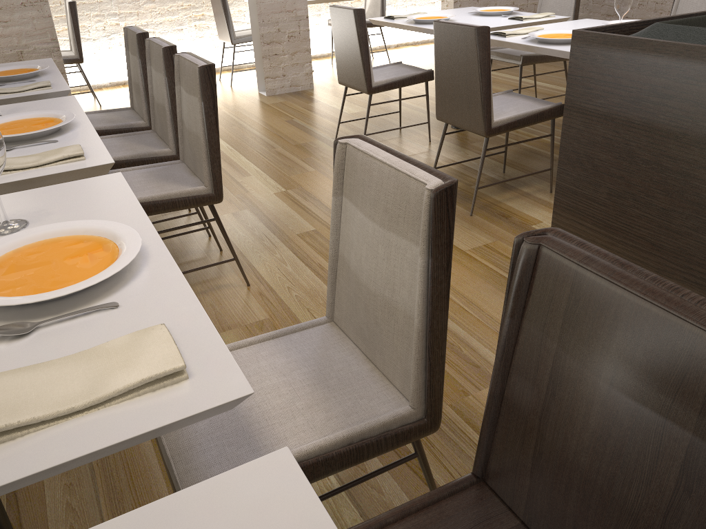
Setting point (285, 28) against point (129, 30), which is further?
point (285, 28)

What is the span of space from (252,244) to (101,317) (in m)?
1.94

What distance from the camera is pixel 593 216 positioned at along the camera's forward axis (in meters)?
2.09

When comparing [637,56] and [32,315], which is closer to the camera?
[32,315]

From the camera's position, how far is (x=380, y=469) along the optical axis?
1.22 meters

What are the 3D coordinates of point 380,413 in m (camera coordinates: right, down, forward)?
(0.05, 0.34, 1.17)

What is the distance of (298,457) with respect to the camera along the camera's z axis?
3.50 feet

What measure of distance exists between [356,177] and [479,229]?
5.88ft

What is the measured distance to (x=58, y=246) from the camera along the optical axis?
1163 millimetres

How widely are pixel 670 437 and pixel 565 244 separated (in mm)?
258

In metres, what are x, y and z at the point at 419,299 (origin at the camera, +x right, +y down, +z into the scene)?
(0.12, 0.11, 1.08)

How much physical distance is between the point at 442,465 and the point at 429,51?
21.4ft

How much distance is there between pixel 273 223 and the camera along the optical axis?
3098 mm

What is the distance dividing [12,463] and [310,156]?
342cm

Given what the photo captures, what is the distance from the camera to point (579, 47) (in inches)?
77.5

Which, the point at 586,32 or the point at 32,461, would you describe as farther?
the point at 586,32

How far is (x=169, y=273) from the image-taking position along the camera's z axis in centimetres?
109

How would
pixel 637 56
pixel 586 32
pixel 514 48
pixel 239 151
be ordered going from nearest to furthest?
pixel 637 56 → pixel 586 32 → pixel 514 48 → pixel 239 151

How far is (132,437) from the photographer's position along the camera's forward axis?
28.6 inches

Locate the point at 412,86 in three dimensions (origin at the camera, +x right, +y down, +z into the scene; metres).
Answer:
(0.56, -1.44, 5.76)

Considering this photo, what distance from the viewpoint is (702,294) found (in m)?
1.80

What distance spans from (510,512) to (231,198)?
8.90ft

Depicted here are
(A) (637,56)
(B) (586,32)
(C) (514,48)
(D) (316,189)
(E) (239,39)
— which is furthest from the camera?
(E) (239,39)
